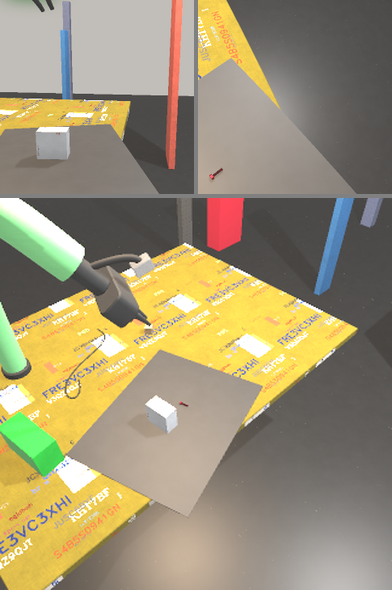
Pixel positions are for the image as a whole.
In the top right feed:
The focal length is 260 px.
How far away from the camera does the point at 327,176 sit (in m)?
0.492

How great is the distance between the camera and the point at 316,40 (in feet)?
4.734

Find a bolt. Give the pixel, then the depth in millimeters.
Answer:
(215, 174), 444 millimeters

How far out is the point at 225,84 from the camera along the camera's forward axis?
53.5 cm

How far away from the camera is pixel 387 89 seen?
1399 millimetres

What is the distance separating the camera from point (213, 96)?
517 mm

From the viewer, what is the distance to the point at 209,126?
19.20 inches

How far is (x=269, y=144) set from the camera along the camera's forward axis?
1.631ft
